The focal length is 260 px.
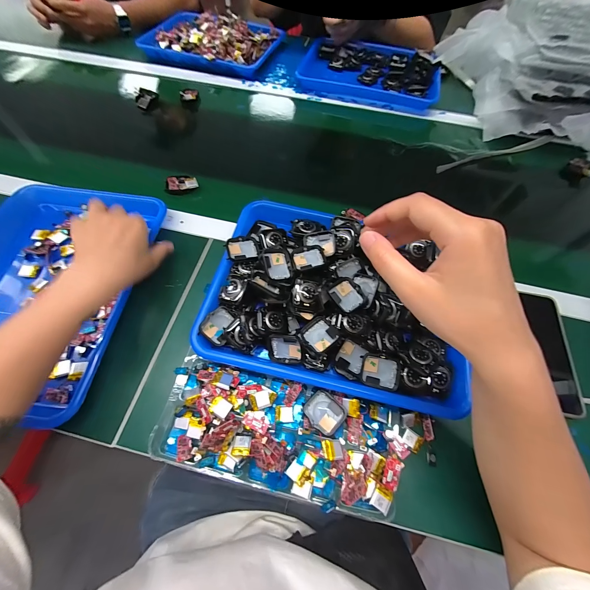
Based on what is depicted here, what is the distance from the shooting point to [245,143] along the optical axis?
1495 millimetres

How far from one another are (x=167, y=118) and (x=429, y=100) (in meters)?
1.15

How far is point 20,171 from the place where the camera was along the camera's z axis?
1.16m

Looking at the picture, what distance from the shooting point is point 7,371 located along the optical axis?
0.23 meters

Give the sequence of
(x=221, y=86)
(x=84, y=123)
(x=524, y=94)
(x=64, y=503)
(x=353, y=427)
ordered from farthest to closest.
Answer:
(x=84, y=123) > (x=64, y=503) > (x=221, y=86) > (x=524, y=94) > (x=353, y=427)

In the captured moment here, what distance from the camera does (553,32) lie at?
1.602 ft

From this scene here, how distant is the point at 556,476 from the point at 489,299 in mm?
147

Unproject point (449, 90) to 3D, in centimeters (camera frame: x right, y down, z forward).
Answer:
(39.4, -52.0, 67.2)

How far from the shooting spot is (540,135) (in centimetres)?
52.9

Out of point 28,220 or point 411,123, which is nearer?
point 28,220

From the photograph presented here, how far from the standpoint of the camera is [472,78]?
0.63 meters

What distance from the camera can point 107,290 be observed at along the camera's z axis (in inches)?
10.91

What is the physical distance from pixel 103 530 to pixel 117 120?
5.816 feet

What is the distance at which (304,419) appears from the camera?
11.62 inches

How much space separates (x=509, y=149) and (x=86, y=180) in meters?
1.75

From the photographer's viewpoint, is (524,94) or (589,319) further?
(524,94)

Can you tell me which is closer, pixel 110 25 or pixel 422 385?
pixel 422 385

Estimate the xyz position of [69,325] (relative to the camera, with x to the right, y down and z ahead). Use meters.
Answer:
(-0.218, 0.029, 0.255)

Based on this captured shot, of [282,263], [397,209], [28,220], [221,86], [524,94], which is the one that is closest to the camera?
[397,209]

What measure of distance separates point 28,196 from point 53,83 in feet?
3.56

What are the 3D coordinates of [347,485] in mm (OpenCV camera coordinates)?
(54, 197, 274)

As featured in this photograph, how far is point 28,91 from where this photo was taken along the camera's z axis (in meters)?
1.02

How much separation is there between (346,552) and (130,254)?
16.82 inches
